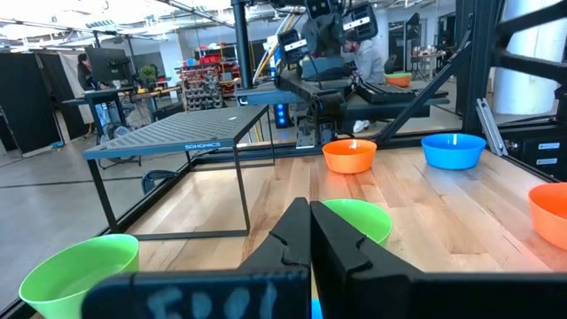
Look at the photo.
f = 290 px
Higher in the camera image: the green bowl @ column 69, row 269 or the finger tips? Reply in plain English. The finger tips are higher in the camera image.
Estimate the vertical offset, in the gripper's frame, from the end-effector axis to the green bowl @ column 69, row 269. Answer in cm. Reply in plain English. For the arm to point straight at the green bowl @ column 69, row 269, its up/down shift in gripper coordinates is 15.4 centimetres down.
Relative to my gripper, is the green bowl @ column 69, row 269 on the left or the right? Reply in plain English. The green bowl @ column 69, row 269? left.
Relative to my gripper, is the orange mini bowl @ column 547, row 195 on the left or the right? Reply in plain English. The orange mini bowl @ column 547, row 195? right.
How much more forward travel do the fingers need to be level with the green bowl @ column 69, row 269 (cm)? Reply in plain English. 14.5 centimetres.
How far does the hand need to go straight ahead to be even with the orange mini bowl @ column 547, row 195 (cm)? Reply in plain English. The orange mini bowl @ column 547, row 195: 21.3 centimetres.
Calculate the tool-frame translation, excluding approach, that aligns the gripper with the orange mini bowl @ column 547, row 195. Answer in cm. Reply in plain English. Shift 30.5 centimetres to the right and 9.9 centimetres down.
